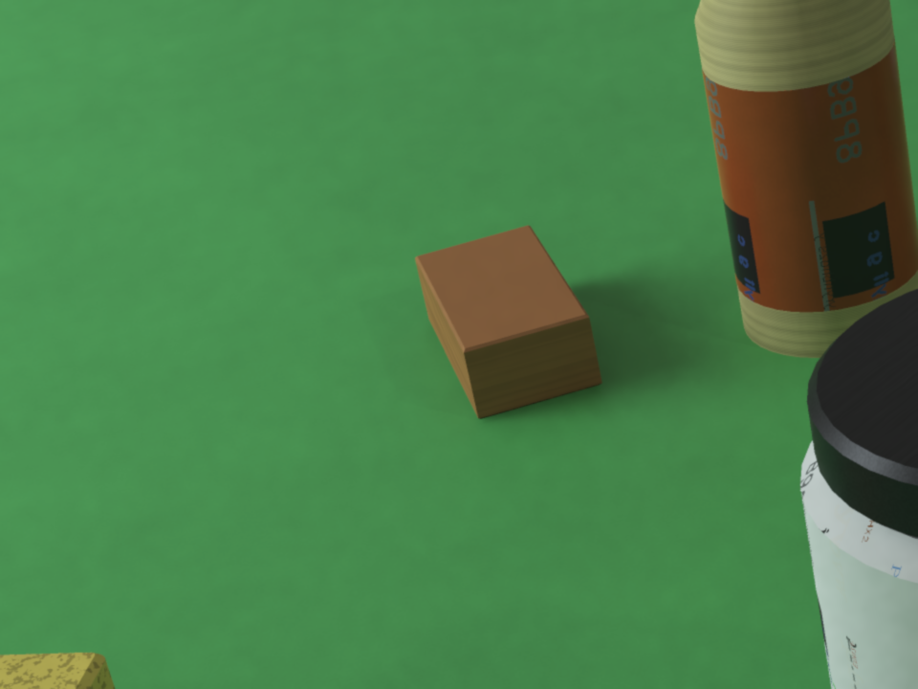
From this vantage point, how far off is the block at (x=508, y=322)? (in mm)
686 millimeters

Check whether pixel (x=362, y=577) lies at a greater depth than pixel (x=657, y=149). (Y/N)
N

Depth of pixel (x=91, y=115) from the viewer? (in mm)
976 millimeters

Which is nearest the camera out of pixel (x=873, y=179) and pixel (x=856, y=577)?
pixel (x=856, y=577)

Under 300 millimeters from the camera, pixel (x=508, y=349)? (Y/N)
N

How far is pixel (x=404, y=46) from where the picture was taken? (in mm)
974 millimeters

